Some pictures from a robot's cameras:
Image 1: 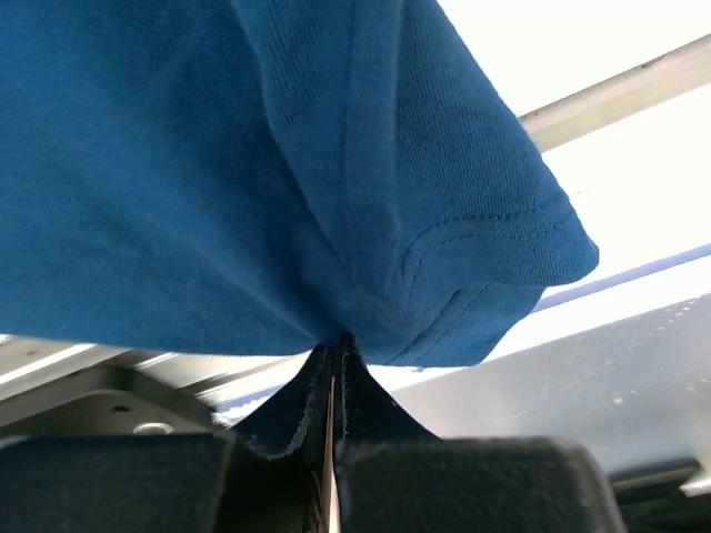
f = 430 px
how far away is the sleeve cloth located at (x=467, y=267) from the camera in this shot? 11.7 cm
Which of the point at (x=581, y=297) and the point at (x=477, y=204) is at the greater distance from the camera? the point at (x=581, y=297)
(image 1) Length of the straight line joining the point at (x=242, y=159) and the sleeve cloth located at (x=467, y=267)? 6.3 cm
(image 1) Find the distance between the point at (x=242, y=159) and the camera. 9.6 cm
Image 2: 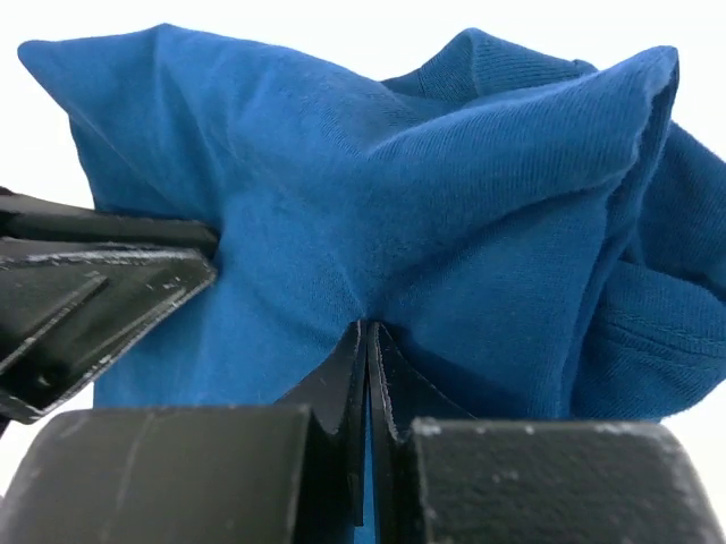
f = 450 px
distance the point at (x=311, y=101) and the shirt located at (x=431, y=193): 4.3 cm
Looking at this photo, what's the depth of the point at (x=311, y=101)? 11.7 cm
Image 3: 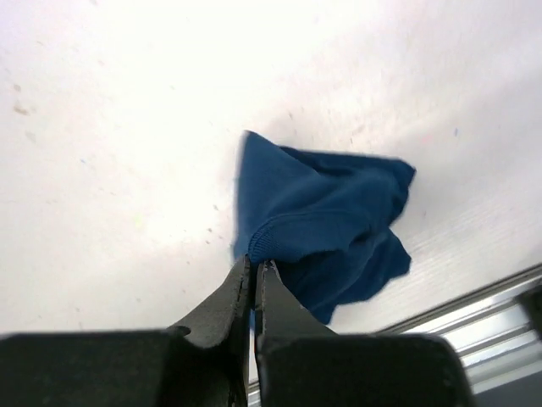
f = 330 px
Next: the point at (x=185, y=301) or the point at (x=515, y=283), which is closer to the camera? the point at (x=515, y=283)
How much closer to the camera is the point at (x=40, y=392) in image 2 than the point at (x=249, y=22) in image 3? 24.2 cm
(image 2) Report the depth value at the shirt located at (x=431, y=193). 10.3 cm
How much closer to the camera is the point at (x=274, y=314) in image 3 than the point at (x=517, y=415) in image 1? 14.7 cm
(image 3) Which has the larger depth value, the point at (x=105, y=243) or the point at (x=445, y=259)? the point at (x=105, y=243)
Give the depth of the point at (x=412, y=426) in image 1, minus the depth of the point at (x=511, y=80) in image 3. -26.8 cm
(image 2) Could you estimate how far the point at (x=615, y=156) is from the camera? 8.1 cm
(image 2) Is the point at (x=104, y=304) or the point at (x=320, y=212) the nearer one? the point at (x=320, y=212)
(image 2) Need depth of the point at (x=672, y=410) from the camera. 10.6 cm
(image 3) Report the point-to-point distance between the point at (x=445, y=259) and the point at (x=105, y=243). 41.9 cm
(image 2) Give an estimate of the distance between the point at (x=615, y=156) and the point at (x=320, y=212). 7.4 cm
